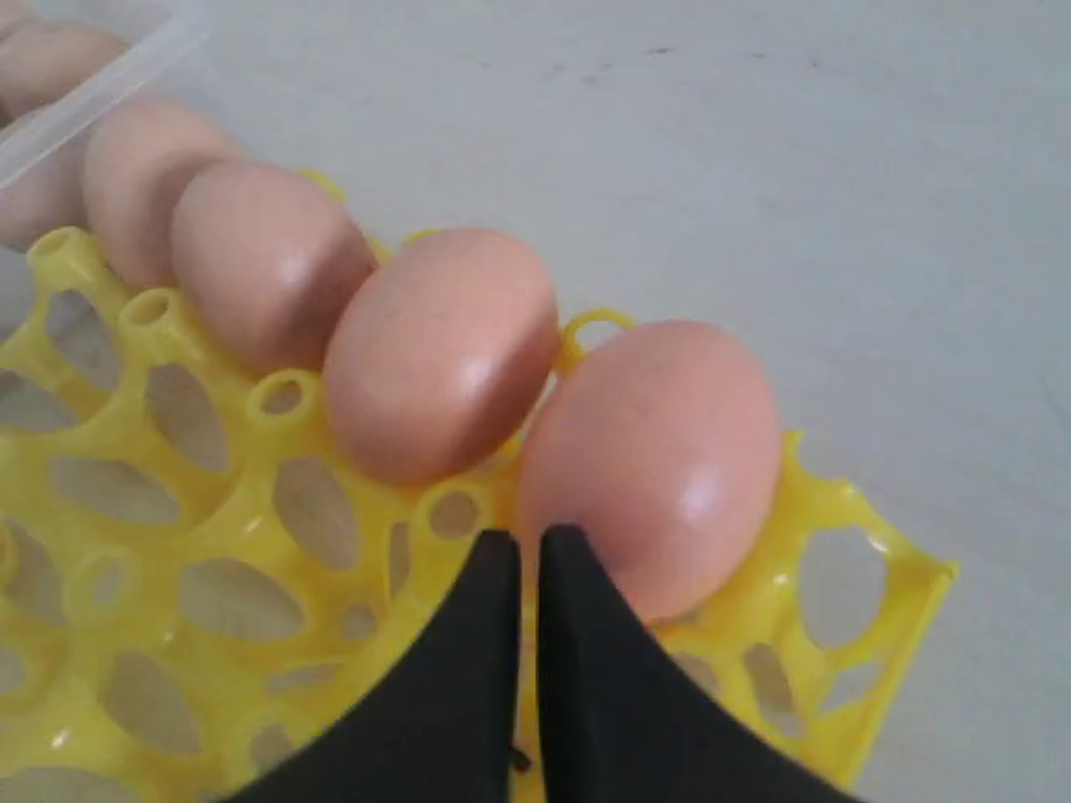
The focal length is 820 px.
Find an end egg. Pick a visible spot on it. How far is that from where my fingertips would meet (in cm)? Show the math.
Where the fingertips would meet: at (528, 585), depth ≈ 12.0 cm
End egg: at (655, 460), depth ≈ 12.6 cm
Forward = object depth - fingertip depth = 12.6 - 12.0 = 0.6 cm
Right of the fingertips ≈ 1.9 cm
Down from the fingertips ≈ -1.8 cm
Total distance = sqrt(forward^2 + right^2 + down^2) = sqrt(0.6^2 + 1.9^2 + (-1.8)^2) = 2.7 cm
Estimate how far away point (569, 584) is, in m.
0.10
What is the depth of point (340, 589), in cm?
17.3
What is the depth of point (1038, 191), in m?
0.24
